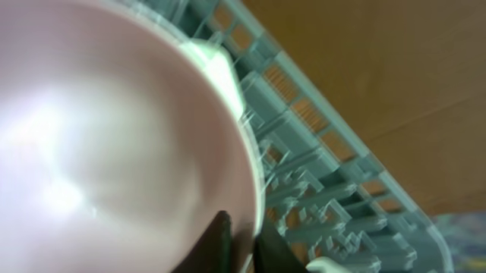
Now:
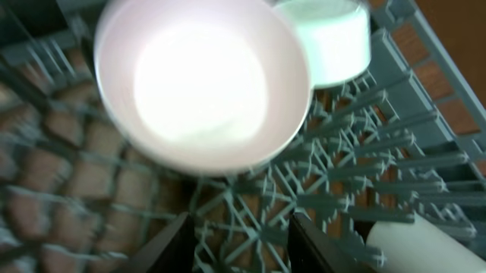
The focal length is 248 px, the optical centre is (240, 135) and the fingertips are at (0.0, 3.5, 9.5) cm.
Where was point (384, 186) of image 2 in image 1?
[295, 235]
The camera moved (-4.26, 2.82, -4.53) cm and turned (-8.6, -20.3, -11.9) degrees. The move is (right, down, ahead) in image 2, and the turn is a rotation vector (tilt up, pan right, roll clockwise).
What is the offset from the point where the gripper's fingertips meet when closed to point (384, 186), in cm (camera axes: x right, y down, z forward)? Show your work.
Match in image 1: (295, 235)
Lens distortion: small
Corrected for the turn = (295, 235) rotated by (8.6, 20.3, 11.9) degrees = (371, 224)
Disparity in y = 224 - 186 = 38 px
Pixels from centre = 224 - 135 = 89 px
Depth = (focal length * move down - pixels from centre * move ahead) / disparity = (248 * 2.82 - 89 * (-4.53)) / 38 = (699.36 - (-403.17)) / 38 = 1102.53 / 38 = 29.0 cm
Right of the camera ~ 17.1 cm
Down from the camera ~ 6.1 cm
From the fingertips = (right, down, depth) - fingertips = (17.1, 6.1, 29.0) - (0.0, 3.5, 9.5) = (17.1, 2.6, 19.5) cm
Between the fingers? no
